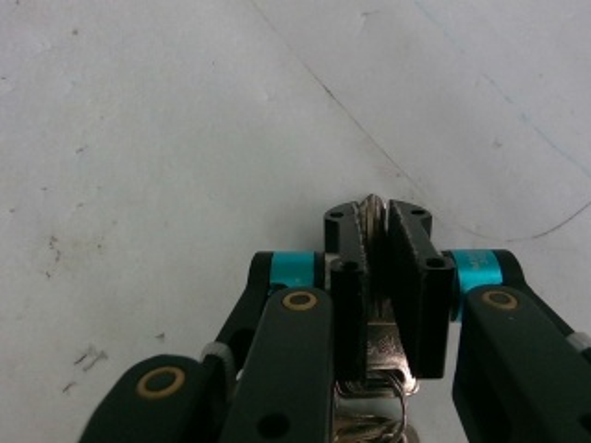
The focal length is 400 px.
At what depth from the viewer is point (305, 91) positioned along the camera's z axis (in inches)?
4.53

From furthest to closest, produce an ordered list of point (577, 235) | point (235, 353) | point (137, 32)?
point (137, 32)
point (577, 235)
point (235, 353)

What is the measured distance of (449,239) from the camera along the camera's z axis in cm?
10.7

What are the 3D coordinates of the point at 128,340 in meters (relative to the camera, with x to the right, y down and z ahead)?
(-0.047, 0.034, 0.117)

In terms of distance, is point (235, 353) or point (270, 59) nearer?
point (235, 353)

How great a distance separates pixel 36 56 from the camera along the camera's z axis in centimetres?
12.6

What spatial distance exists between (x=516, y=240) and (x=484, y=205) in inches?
0.50

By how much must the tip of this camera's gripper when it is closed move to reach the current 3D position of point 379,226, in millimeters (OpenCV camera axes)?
(2, -5, -14)

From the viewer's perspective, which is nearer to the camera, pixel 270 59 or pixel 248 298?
pixel 248 298

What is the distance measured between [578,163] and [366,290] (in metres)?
0.076

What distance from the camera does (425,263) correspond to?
0.243 feet

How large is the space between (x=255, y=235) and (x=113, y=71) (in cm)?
6.5

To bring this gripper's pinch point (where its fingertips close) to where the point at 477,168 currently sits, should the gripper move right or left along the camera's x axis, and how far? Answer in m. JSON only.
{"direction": "right", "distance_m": 0.031}

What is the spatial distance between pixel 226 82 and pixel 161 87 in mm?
19

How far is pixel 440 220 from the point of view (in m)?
0.108

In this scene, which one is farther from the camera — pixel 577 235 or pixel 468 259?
pixel 577 235

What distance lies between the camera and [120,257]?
0.119 meters

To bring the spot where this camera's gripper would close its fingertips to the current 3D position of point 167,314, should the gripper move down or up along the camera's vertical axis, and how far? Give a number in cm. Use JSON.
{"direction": "down", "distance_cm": 2.0}

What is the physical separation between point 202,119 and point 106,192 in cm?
3.5

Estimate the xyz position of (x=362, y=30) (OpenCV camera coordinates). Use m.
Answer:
(0.020, -0.055, 0.114)

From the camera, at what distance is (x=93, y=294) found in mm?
119

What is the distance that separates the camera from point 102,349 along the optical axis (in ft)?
0.387

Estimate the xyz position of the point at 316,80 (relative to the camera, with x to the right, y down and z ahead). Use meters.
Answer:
(0.006, -0.041, 0.115)

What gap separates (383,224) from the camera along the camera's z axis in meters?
0.097

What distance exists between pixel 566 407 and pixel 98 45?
14.1 cm

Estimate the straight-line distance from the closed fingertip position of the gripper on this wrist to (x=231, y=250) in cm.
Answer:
3.7

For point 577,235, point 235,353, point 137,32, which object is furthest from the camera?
point 137,32
